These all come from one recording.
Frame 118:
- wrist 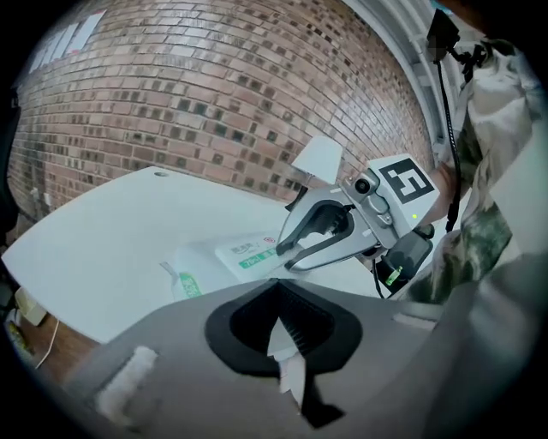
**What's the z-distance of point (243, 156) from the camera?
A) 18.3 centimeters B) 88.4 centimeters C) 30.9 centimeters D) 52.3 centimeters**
D) 52.3 centimeters

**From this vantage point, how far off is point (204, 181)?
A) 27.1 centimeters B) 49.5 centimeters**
B) 49.5 centimeters

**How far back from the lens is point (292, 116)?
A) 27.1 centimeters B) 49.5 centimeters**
B) 49.5 centimeters

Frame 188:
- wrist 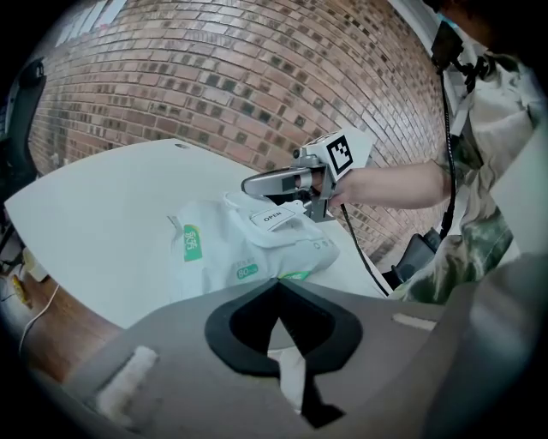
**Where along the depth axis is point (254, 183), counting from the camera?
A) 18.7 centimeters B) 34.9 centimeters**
A) 18.7 centimeters

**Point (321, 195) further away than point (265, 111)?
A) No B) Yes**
A) No

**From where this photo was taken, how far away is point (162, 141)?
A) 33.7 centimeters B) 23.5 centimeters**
A) 33.7 centimeters

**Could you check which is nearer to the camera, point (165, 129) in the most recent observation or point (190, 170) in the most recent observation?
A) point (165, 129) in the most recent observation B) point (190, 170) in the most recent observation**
B) point (190, 170) in the most recent observation

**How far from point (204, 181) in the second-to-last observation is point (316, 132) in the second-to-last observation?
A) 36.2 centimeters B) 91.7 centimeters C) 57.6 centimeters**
C) 57.6 centimeters

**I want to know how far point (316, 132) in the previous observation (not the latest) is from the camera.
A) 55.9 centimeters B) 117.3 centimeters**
A) 55.9 centimeters

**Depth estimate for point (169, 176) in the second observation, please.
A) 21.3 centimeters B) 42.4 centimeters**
A) 21.3 centimeters

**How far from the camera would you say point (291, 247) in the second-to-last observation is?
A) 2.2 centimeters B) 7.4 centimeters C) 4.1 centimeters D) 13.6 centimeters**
D) 13.6 centimeters

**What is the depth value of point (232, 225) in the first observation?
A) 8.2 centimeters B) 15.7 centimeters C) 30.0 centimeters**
C) 30.0 centimeters

